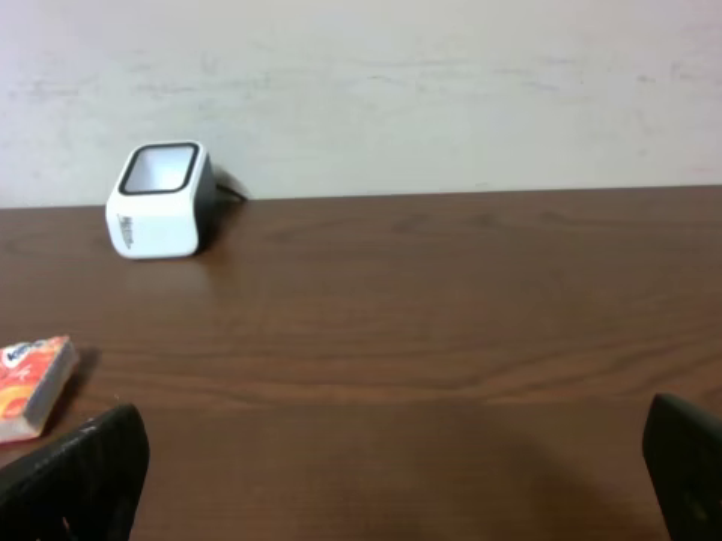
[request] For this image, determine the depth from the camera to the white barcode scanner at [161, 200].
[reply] Looks like 47 centimeters.
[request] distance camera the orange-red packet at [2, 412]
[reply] It's 29 centimeters away.
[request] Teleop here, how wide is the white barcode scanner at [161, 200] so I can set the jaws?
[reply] About 10 centimeters.
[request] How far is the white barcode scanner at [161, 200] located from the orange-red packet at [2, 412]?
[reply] Roughly 24 centimeters in a straight line.
